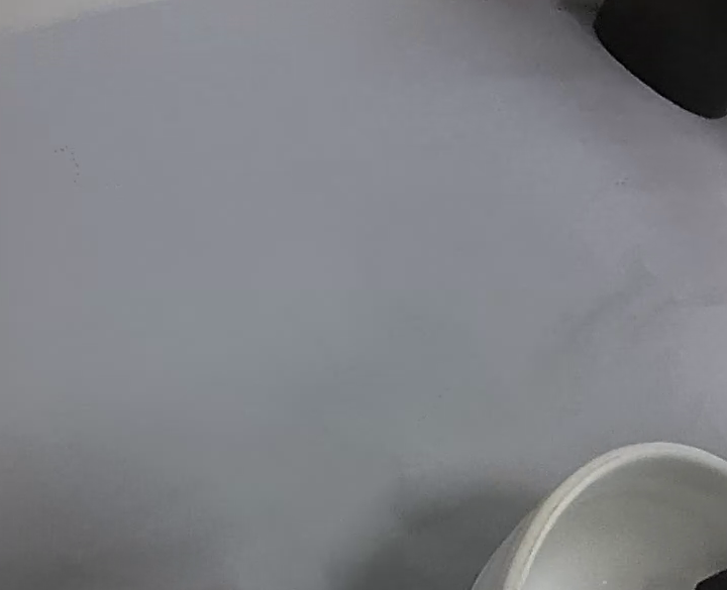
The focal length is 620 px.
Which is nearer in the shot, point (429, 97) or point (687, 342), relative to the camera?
point (687, 342)

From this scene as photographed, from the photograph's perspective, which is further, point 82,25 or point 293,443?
point 82,25

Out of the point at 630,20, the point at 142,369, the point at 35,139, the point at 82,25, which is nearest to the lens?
the point at 142,369

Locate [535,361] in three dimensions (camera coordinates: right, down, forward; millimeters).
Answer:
(53, 19, 186)

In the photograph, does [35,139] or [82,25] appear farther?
[82,25]

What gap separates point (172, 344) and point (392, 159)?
10.8 centimetres

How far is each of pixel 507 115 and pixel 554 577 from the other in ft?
0.655

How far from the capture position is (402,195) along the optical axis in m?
0.215

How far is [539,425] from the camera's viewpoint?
0.173m

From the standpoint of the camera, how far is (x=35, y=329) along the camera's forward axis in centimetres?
15.2

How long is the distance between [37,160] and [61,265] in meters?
0.050

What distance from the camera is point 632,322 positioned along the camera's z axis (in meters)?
0.210

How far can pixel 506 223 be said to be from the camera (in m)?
0.221

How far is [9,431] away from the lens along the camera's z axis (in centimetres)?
13.4

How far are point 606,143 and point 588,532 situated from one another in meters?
0.204

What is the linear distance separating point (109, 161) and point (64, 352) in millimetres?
74

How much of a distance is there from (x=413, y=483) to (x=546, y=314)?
7.9 cm

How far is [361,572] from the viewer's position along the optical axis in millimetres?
136

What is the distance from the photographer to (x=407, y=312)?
185 mm

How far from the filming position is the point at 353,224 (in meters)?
0.200

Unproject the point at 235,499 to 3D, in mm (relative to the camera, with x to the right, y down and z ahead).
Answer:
(-30, 47, 139)

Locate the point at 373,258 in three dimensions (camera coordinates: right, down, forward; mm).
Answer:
(3, -11, 194)

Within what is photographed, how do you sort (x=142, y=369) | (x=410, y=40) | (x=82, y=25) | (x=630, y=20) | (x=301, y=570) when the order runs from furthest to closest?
1. (x=630, y=20)
2. (x=410, y=40)
3. (x=82, y=25)
4. (x=142, y=369)
5. (x=301, y=570)
